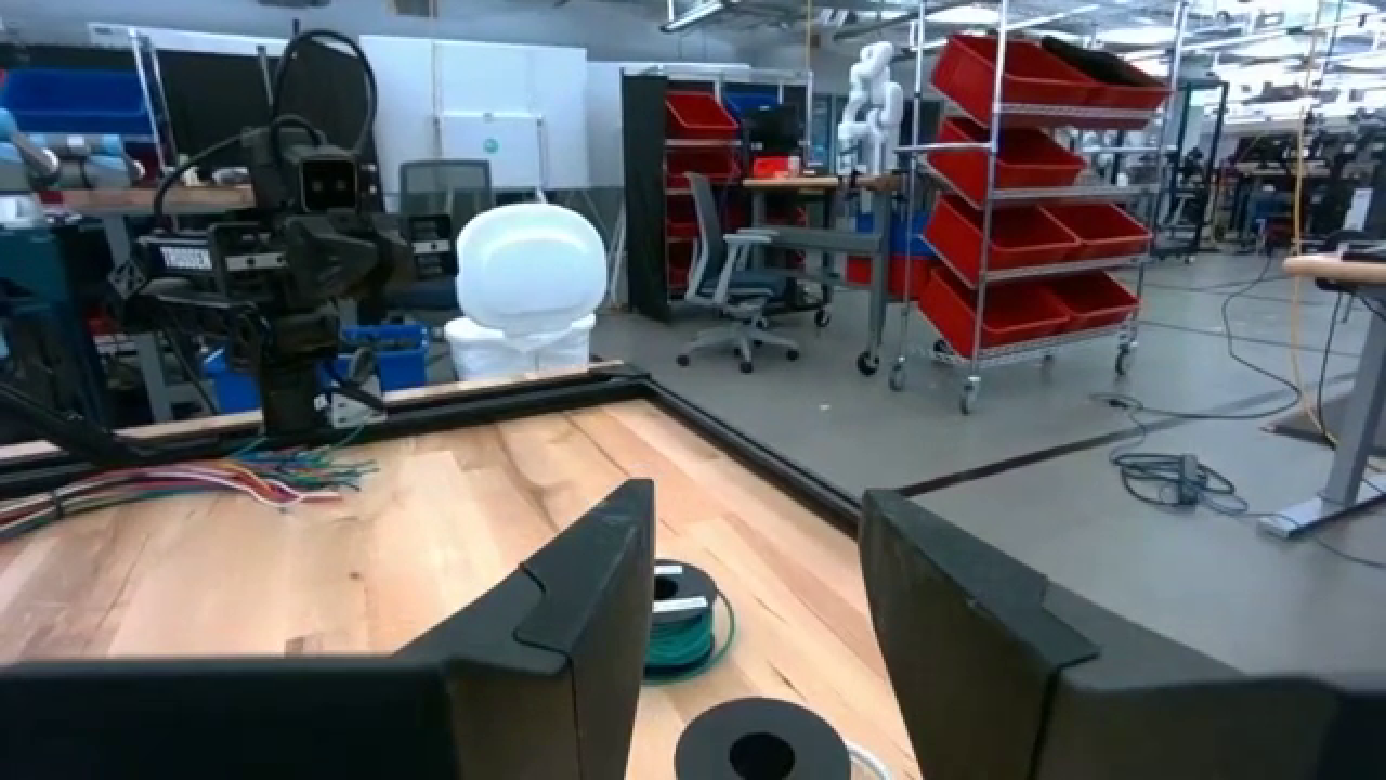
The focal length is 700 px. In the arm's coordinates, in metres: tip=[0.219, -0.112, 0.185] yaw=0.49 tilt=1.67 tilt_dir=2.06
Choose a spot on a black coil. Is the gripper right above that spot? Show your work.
Black coil: at (756, 750)
Where the gripper would land: below the picture
Error right in the picture ≈ 0.008 m
Error up in the picture ≈ 0.133 m
Picture right, in the arm's axes = (cos(yaw), sin(yaw)) = (cos(0.49), sin(0.49)) = (0.882, 0.471)
Picture up, in the arm's axes = (-sin(yaw), cos(yaw)) = (-0.471, 0.882)
Move = error right × picture right + error up × picture up = 0.008 × (0.882, 0.471) + 0.133 × (-0.471, 0.882) = (-0.056, 0.121) m
Target = tip + move = (0.219, -0.112) + (-0.056, 0.121) = (0.163, 0.009) m
Distance to move = √((-0.056)² + 0.121²) = 0.133 m
Lined up (within 0.02 m)? 0.133 ≥ 0.02, so no
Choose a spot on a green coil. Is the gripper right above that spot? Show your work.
Green coil: at (683, 618)
Where the gripper would land: below the picture
Error right in the picture ≈ -0.025 m
Error up in the picture ≈ 0.239 m
Picture right, in the arm's axes = (cos(yaw), sin(yaw)) = (cos(0.49), sin(0.49)) = (0.882, 0.471)
Picture up, in the arm's axes = (-sin(yaw), cos(yaw)) = (-0.471, 0.882)
Move = error right × picture right + error up × picture up = -0.025 × (0.882, 0.471) + 0.239 × (-0.471, 0.882) = (-0.135, 0.199) m
Target = tip + move = (0.219, -0.112) + (-0.135, 0.199) = (0.084, 0.087) m
Distance to move = √((-0.135)² + 0.199²) = 0.240 m
Lined up (within 0.02 m)? 0.240 ≥ 0.02, so no
